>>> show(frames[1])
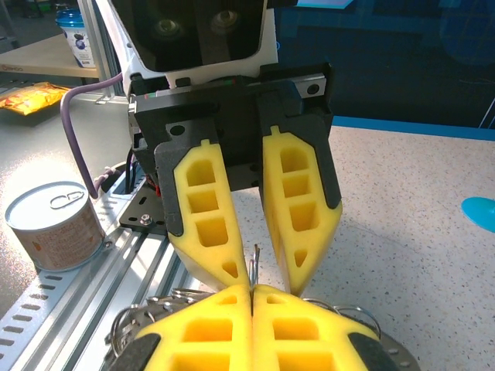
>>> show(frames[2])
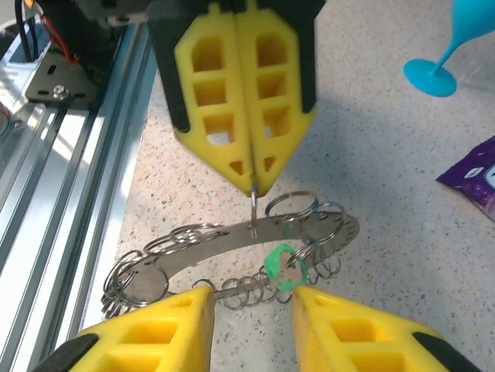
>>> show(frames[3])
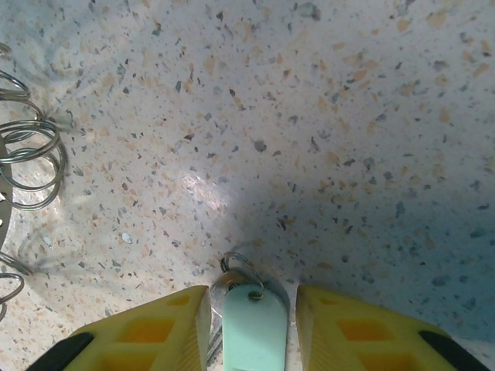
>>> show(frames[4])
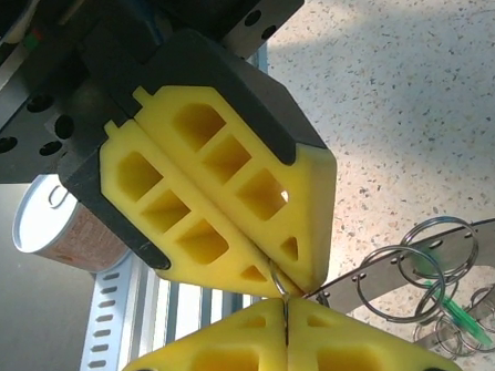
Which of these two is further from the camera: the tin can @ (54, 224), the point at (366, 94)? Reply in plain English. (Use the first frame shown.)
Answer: Of the tin can @ (54, 224) and the point at (366, 94), the one with the larger depth is the point at (366, 94).
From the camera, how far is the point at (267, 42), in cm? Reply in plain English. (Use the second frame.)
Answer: The camera sees the point at (267, 42) at a depth of 10.0 centimeters.
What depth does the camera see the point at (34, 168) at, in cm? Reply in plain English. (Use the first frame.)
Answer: The point at (34, 168) lies at roughly 46.2 centimeters from the camera.
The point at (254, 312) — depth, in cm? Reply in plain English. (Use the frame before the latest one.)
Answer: The point at (254, 312) has a depth from the camera of 9.8 centimeters.
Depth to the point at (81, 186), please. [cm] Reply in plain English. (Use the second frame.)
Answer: The camera is separated from the point at (81, 186) by 26.8 centimeters.
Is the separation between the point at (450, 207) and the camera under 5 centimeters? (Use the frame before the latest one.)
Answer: Nope.
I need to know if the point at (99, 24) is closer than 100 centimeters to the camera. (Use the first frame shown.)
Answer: Yep.
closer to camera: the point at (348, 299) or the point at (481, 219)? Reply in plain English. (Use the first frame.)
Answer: When the point at (348, 299) and the point at (481, 219) are compared by distance to the camera, the closer is the point at (348, 299).
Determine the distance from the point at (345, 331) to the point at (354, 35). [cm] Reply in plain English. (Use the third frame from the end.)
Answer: Taking depth into account, the point at (345, 331) and the point at (354, 35) are 47.6 centimeters apart.
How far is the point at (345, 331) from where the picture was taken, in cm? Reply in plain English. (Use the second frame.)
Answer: Looking through the camera, the point at (345, 331) is about 7.2 centimeters away.
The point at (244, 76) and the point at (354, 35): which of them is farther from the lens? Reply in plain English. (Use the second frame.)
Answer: Of the point at (244, 76) and the point at (354, 35), the one sitting further away is the point at (354, 35).
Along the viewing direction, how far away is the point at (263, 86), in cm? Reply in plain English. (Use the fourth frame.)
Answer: The scene depth at the point at (263, 86) is 11.2 centimeters.
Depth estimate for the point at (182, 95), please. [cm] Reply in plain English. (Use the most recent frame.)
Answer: In camera coordinates, the point at (182, 95) has a depth of 10.1 centimeters.
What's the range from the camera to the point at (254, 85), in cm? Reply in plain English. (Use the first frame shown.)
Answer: The point at (254, 85) appears at a camera distance of 13.9 centimeters.
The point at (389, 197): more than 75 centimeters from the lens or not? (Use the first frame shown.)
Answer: Nope.
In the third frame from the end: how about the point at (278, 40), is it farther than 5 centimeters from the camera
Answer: Yep.
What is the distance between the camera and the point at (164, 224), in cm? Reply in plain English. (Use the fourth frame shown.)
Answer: From the lens, the point at (164, 224) is about 11.2 centimeters away.
